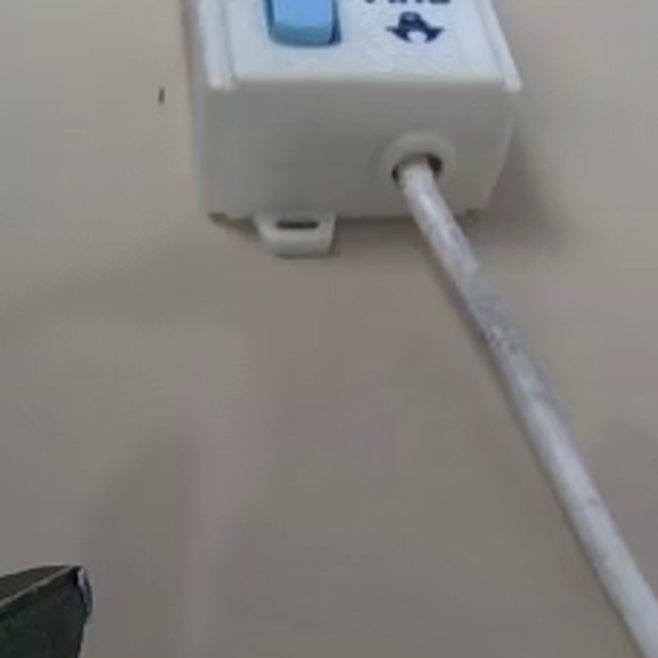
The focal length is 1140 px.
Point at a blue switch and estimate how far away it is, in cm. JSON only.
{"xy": [298, 4], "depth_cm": 20.6}
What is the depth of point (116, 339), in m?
0.223
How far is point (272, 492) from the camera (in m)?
0.208
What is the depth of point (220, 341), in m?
0.226
